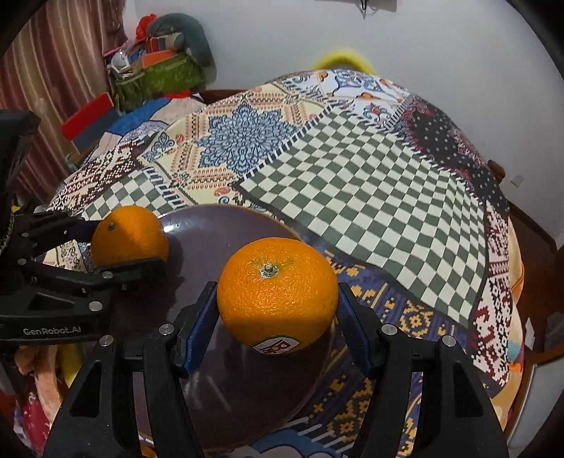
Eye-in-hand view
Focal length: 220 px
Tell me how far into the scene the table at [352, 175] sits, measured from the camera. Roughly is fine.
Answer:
213 mm.
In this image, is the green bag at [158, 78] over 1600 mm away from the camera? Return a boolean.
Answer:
False
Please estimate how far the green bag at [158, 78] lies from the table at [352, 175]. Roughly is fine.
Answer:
1388 mm.
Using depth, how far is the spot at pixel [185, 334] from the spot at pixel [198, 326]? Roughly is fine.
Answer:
7 mm.
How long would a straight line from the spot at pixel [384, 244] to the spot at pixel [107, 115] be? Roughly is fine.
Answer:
1133 mm.
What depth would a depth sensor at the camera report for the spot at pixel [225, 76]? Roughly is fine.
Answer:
1186 mm.
